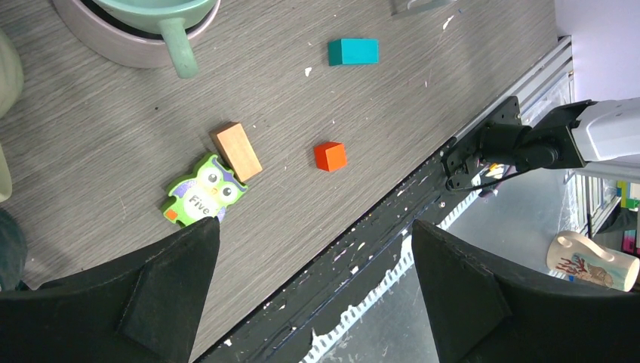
Q: If we only count the gripper's forward direction, how far is the brown block at (236, 149) from the fingertips in mm?
A: about 131 mm
Q: If we only count the gripper's forward direction, how far is the teal block at (353, 52) from the fingertips in mm?
A: about 241 mm
Q: If we only count the gripper's forward direction, how far is the red block at (330, 156) from the fingertips in mm?
A: about 166 mm
Q: What's the horizontal offset of the teal block at (353, 52) from the tool tip in this view in mm?
A: 37 mm right
